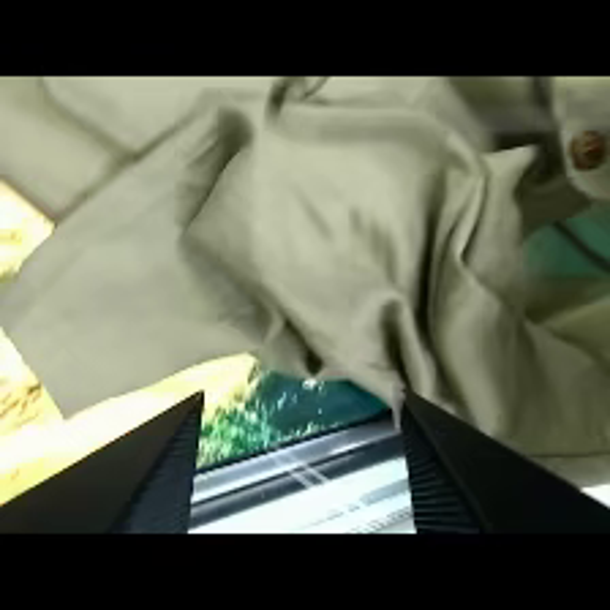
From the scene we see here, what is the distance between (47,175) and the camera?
0.966ft

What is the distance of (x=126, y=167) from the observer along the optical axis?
0.307 meters

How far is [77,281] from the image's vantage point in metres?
0.302

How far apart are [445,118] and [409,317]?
0.118 m

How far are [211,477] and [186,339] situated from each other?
0.243ft

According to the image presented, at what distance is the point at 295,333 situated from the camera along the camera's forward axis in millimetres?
347

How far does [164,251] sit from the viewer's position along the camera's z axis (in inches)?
12.47

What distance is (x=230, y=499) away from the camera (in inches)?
13.44

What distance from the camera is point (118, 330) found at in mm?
311

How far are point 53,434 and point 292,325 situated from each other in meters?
0.129

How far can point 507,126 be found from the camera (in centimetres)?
39.1

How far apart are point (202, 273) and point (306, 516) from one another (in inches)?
5.70

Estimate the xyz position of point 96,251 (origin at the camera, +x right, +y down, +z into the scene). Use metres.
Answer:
(-0.087, -0.030, 0.303)

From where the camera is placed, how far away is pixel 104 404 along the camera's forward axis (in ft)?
1.025

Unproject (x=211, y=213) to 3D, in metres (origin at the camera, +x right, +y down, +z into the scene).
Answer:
(-0.035, -0.049, 0.316)

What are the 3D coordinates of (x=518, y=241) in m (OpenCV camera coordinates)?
(0.142, -0.045, 0.396)

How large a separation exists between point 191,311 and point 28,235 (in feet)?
0.272

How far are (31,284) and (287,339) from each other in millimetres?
129
